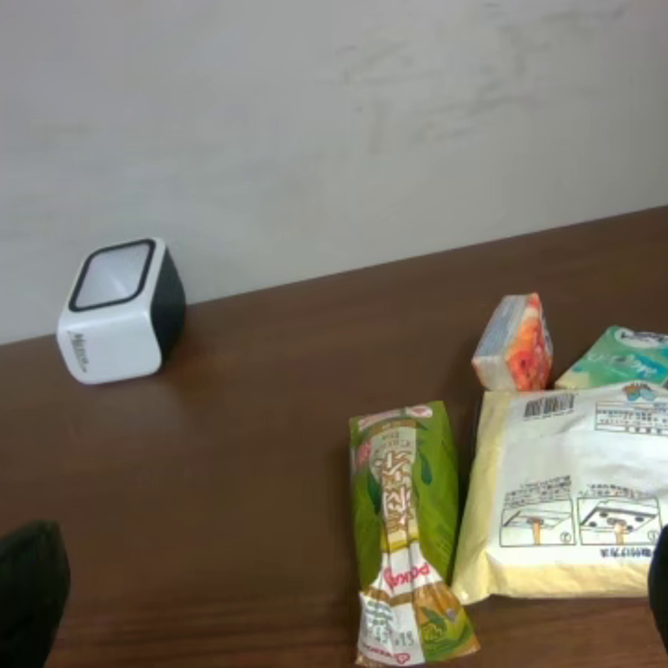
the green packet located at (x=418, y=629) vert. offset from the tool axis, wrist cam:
127mm down.
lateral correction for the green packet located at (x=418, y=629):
Right.
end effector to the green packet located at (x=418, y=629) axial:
89mm.
